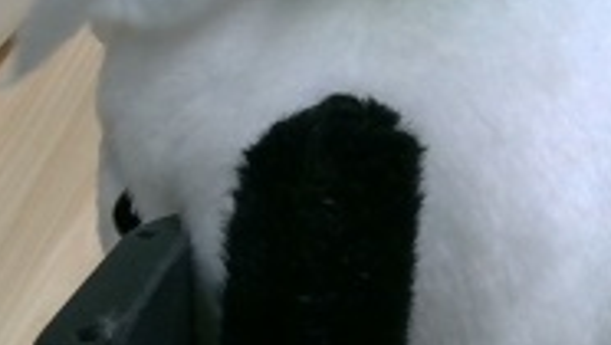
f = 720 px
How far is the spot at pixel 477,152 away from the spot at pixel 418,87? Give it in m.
about 0.011 m
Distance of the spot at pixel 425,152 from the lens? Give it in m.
about 0.083 m
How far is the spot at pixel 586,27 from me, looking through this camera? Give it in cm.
about 9.0 cm
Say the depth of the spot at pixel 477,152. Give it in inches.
about 3.2 in
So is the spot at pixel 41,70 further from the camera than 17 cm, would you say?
yes
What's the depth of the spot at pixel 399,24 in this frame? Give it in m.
about 0.090 m
